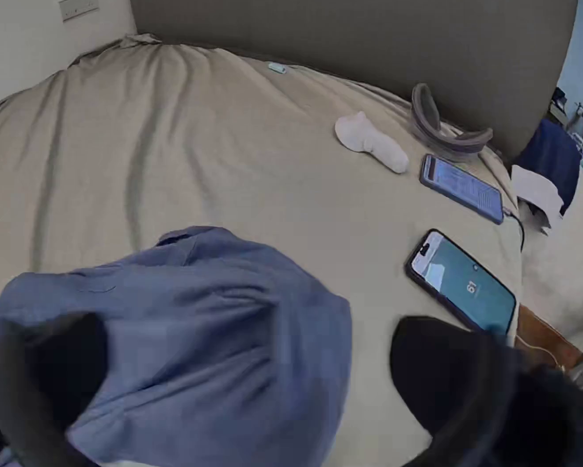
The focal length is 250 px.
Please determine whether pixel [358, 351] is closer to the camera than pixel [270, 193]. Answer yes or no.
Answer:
yes
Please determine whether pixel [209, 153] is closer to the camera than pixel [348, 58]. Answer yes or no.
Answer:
yes
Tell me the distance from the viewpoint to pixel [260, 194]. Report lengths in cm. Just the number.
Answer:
30.1
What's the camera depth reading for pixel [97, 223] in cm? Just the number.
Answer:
24.1
